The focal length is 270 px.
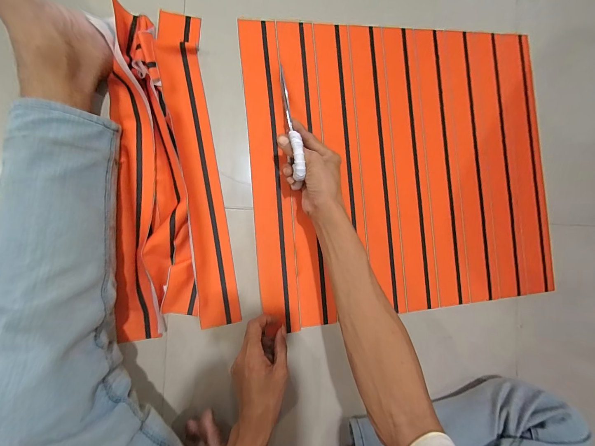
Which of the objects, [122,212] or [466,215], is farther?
[466,215]

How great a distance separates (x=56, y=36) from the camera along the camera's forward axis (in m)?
0.324

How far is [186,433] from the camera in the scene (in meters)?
0.379

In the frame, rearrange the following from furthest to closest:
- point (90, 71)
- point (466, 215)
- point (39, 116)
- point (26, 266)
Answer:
point (466, 215)
point (90, 71)
point (39, 116)
point (26, 266)

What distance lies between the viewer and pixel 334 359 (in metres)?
0.428

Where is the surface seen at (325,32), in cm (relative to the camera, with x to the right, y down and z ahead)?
(4.6, -31.7, 44.6)

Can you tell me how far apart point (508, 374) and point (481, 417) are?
147 mm

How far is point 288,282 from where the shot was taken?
16.61 inches

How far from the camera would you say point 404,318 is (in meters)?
0.455

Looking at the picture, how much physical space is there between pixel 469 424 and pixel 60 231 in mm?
596

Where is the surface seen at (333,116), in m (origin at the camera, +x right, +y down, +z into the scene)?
(0.059, -0.177, 0.445)

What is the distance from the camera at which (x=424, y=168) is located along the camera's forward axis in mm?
465

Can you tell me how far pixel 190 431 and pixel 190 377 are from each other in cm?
6.7

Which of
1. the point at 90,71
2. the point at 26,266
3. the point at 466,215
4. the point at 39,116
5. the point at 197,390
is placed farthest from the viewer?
the point at 466,215

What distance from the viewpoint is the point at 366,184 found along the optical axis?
1.480 feet

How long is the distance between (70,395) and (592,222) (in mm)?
1028

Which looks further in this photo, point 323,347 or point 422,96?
point 422,96

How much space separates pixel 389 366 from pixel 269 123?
0.373 m

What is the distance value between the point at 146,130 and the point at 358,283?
1.182 feet

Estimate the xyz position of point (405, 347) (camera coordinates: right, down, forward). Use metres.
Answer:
(0.121, 0.139, 0.299)

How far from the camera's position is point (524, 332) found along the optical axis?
0.492 metres

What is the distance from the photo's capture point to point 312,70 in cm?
44.1
